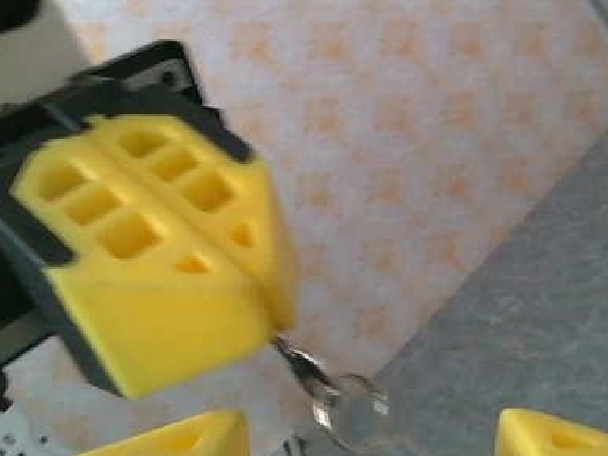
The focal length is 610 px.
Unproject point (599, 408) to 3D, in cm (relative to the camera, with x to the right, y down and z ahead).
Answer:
(24.2, 14.9, 48.1)

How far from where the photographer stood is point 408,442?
64.3 centimetres

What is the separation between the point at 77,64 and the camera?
175 mm

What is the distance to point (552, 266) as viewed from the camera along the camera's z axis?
2.189 ft

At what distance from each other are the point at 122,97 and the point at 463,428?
532 millimetres

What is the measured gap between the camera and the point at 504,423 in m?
0.09

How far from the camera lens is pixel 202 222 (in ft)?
0.41

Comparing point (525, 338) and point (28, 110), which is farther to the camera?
point (525, 338)

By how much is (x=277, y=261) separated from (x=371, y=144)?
0.68 metres

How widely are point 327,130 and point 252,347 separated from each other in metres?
0.67

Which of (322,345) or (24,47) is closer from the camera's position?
(24,47)

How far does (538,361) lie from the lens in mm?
577

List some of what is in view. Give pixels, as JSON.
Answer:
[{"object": "key", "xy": [305, 369]}]

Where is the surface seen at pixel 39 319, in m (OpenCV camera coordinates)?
(-0.073, 0.025, 0.180)

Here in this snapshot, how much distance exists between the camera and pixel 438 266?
2.732ft

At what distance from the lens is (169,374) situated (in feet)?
0.41

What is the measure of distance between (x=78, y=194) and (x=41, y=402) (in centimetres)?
67.6
